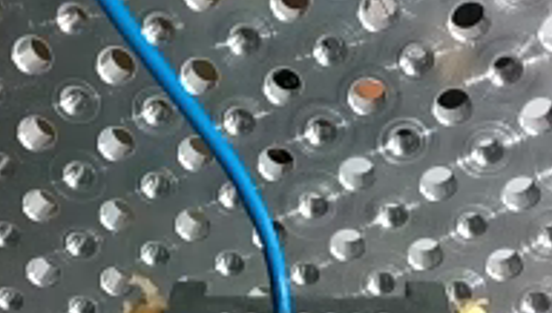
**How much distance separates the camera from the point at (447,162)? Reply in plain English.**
Judging by eye, the point at (447,162) is 20.9 centimeters from the camera.

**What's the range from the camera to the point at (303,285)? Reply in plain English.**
The depth of the point at (303,285) is 22.7 centimeters.

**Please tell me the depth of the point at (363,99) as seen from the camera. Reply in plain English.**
Seen from the camera, the point at (363,99) lies at a depth of 20.5 centimeters.

